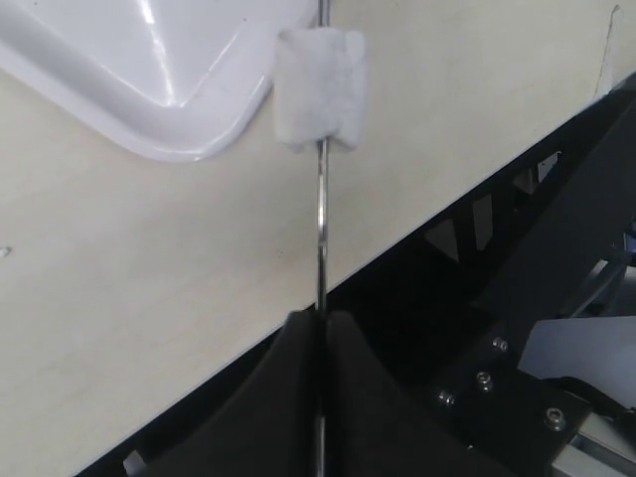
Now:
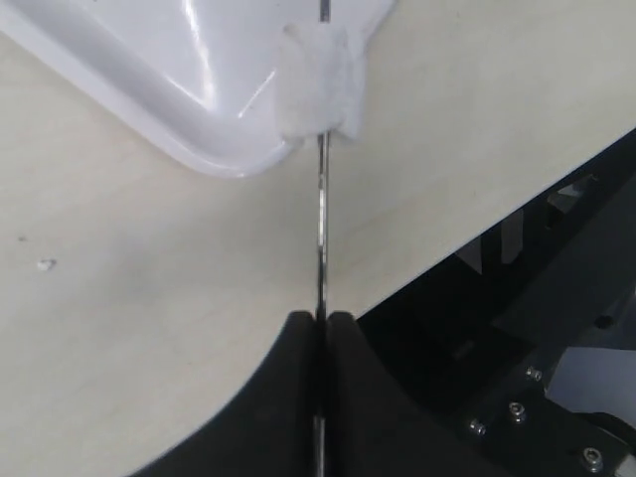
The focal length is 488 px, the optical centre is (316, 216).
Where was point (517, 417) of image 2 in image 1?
[484, 386]
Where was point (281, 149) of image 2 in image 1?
[228, 134]
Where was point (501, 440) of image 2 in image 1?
[470, 409]
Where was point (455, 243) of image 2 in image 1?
[414, 222]
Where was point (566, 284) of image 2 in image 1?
[537, 263]
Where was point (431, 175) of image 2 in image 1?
[384, 157]
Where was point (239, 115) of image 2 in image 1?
[183, 104]
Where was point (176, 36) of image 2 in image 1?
[116, 30]
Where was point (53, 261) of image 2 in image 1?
[9, 249]
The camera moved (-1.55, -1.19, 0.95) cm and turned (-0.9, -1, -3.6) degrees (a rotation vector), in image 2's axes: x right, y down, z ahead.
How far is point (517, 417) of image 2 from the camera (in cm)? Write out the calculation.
Same point in image 1: (484, 386)
Lens distortion: small
Without the rotation = (484, 386) rotated by (0.9, 1, 3.6) degrees = (482, 389)
Disparity in x = 482 − 517 = -35 px
Pixels from centre = 482 − 316 = 166 px
Depth = (focal length × move right − pixels from centre × move ahead) / disparity = (488 × (-1.55) − 166 × 0.95) / (-35) = (-756.4 − 157.7) / (-35) = -914.1 / (-35) = 26.1 cm
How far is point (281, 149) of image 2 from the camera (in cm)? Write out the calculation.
Same point in image 1: (228, 134)
Lens distortion: small
Without the rotation = (228, 134) rotated by (0.9, 1, 3.6) degrees = (242, 121)
Disparity in x = 242 − 281 = -39 px
Pixels from centre = 242 − 316 = -74 px
Depth = (focal length × move right − pixels from centre × move ahead) / disparity = (488 × (-1.55) − (-74) × 0.95) / (-39) = (-756.4 − (-70.3)) / (-39) = -686.1 / (-39) = 17.6 cm
